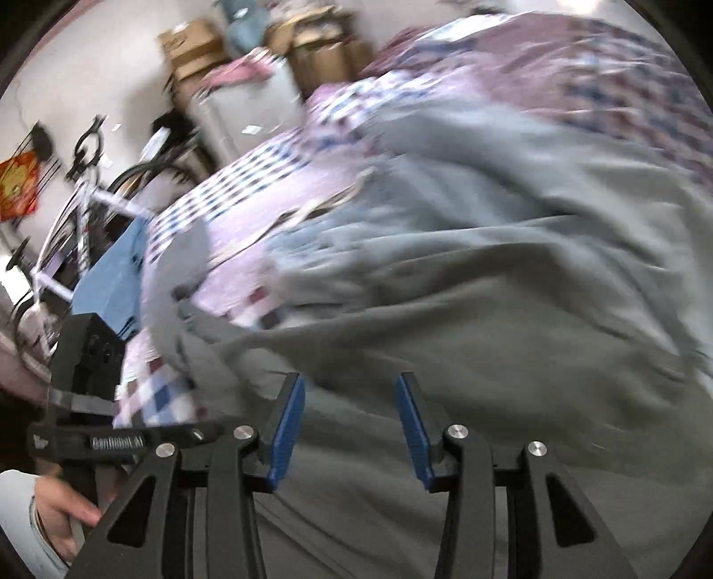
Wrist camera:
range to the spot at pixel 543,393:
12 cm.
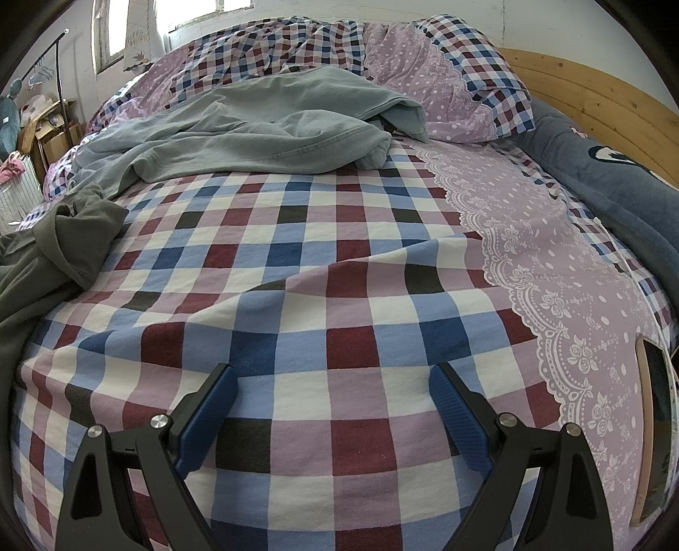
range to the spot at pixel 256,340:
12 cm.
